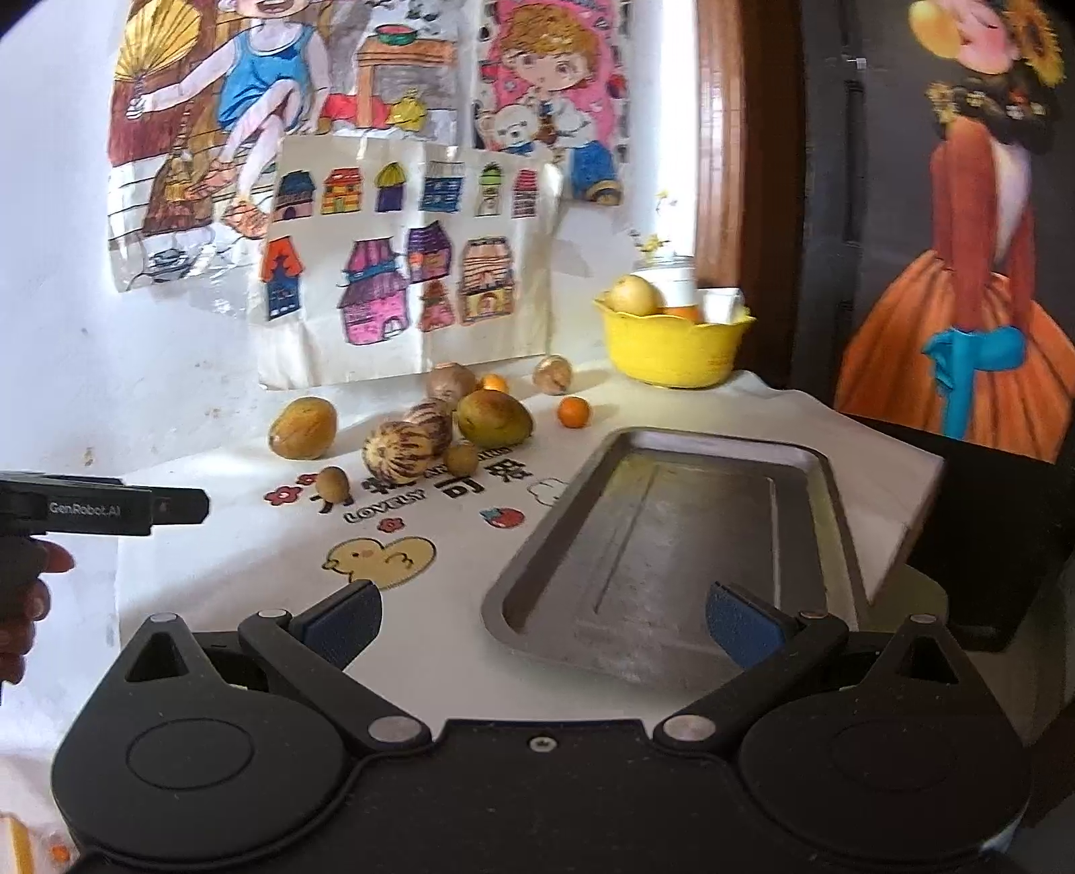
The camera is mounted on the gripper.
Taking the top-left corner as the origin, which would have the minimum y pixel coordinate, the pale fruit @ column 632, row 296 or the spotted round fruit @ column 397, row 453?
The pale fruit.
Which side of the pale fruit @ column 632, row 296, right or left, should a spoon go if it must sit between the pale fruit @ column 632, row 296 and the spotted round fruit @ column 397, row 453 in the picture?
Left.
Numbering the items starting from the image's right edge, which gets number 1, the spotted round fruit @ column 397, row 453 or the pale fruit @ column 632, row 296?
The pale fruit.
